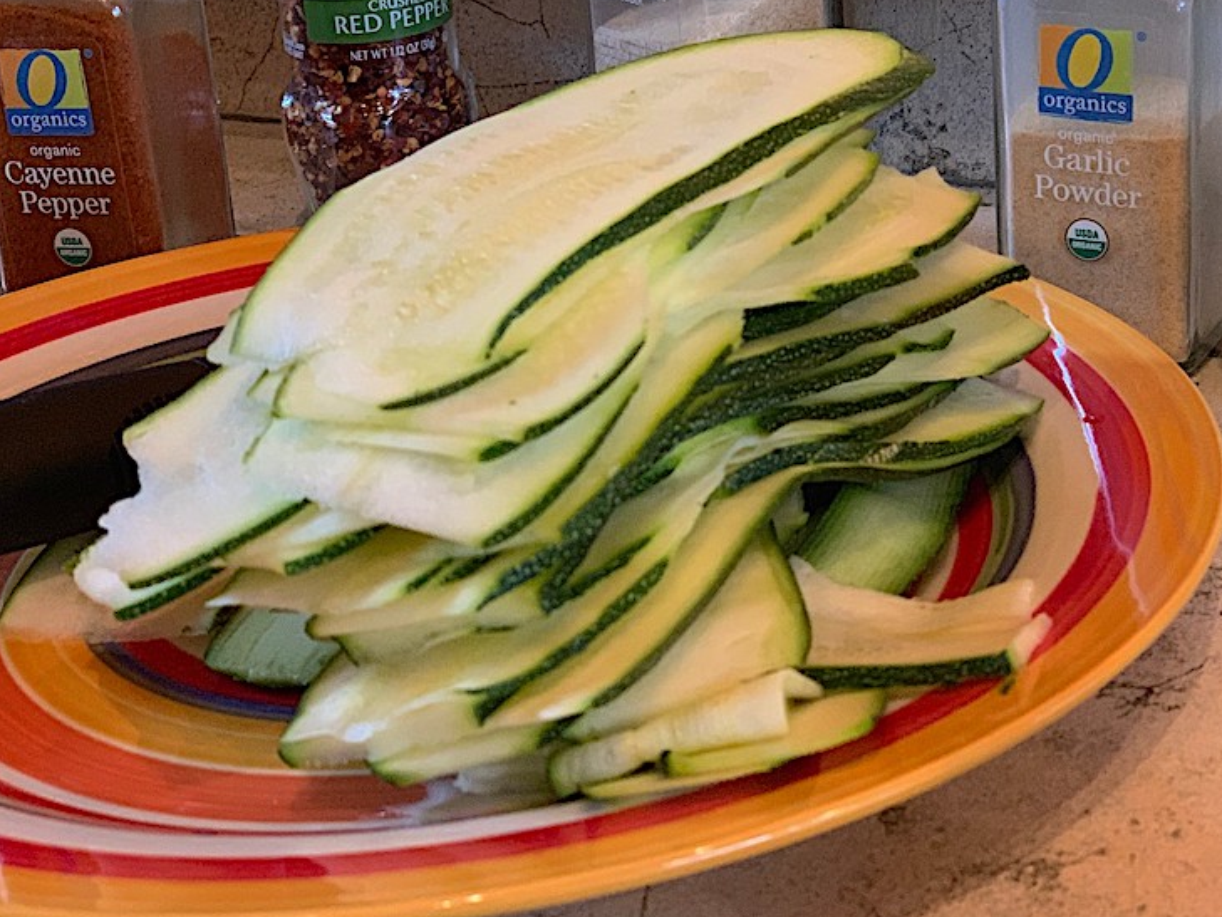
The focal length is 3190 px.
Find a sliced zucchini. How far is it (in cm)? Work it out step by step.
Position in the image: (555, 212)
Endpoints: (232, 351), (895, 41)
Span in pixels = sqrt((895 - 232)^2 + (351 - 41)^2) = 732 px
Physical span: about 12.5 cm
Distance = focal length * physical span / span in pixels = 3190 * 12.5 / 732 = 54.5 cm
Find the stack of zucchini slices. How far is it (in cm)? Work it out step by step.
Position in the image: (597, 435)
Endpoints: (14, 597), (1018, 272)
Span in pixels = sqrt((1018 - 14)^2 + (597 - 272)^2) = 1055 px
Physical span: about 17.3 cm
Distance = focal length * physical span / span in pixels = 3190 * 17.3 / 1055 = 52.3 cm
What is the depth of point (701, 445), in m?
0.542
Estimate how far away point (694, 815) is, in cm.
49.6
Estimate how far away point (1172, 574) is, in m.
0.537
